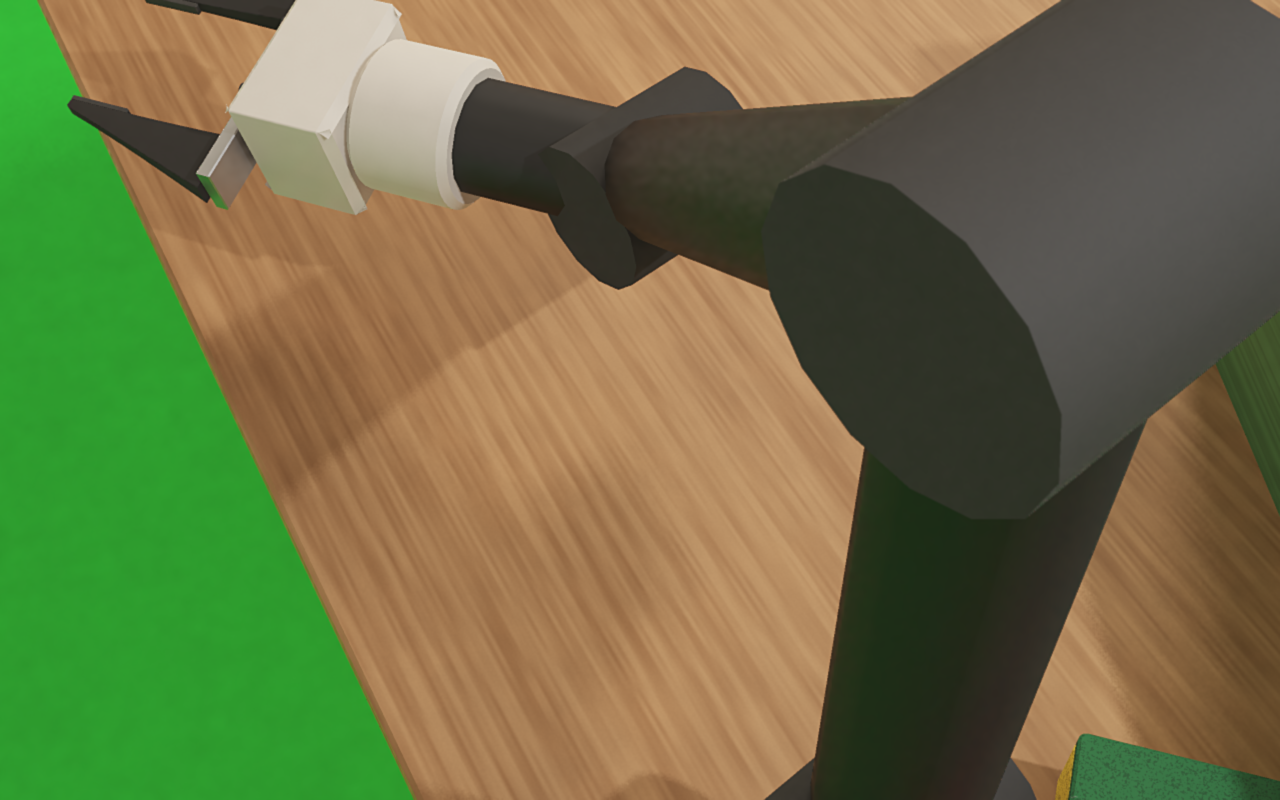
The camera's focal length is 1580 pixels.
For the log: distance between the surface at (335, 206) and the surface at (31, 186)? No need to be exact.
Close to 55 inches.

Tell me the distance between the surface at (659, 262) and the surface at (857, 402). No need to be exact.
About 13 inches apart.

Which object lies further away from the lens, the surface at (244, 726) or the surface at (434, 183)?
That's the surface at (244, 726).

